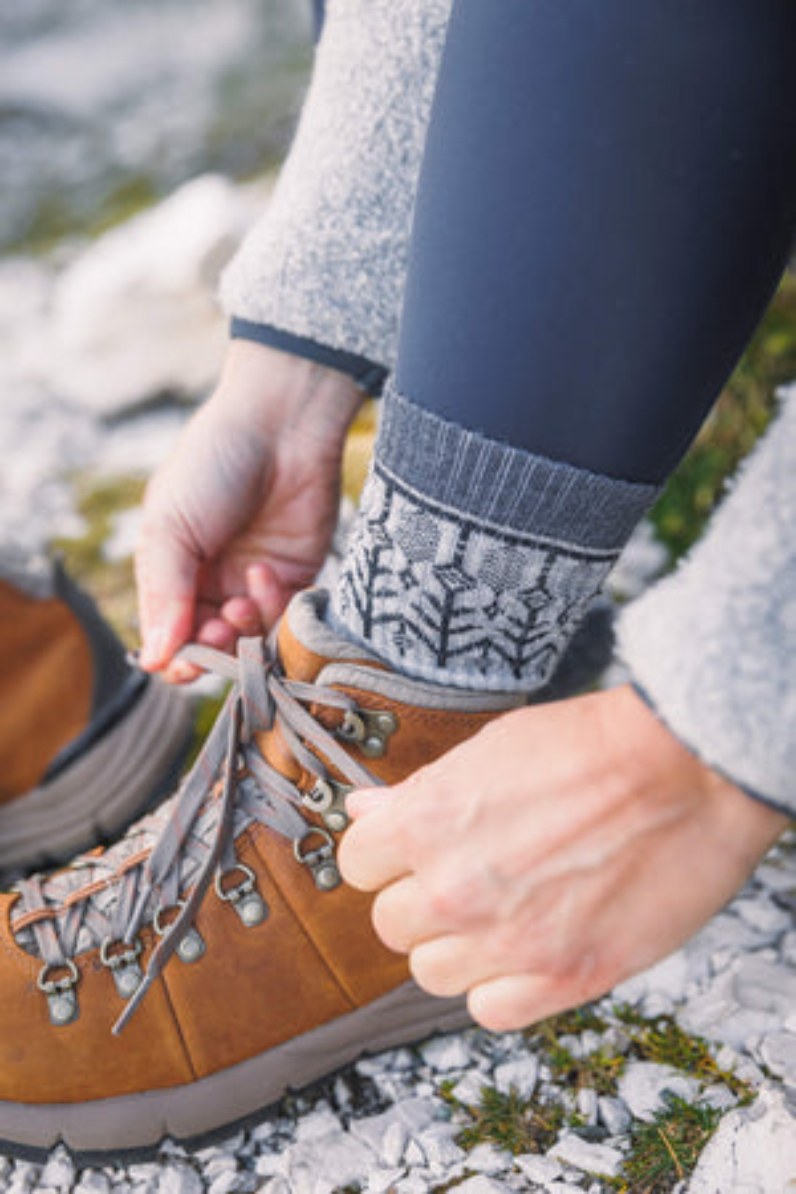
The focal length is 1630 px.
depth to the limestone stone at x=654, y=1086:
58.6cm
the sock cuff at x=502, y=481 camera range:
52.8cm
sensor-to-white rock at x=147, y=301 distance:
126.2cm
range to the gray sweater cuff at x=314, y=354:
69.5cm
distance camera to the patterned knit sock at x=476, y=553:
53.9cm
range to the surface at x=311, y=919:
60.3cm
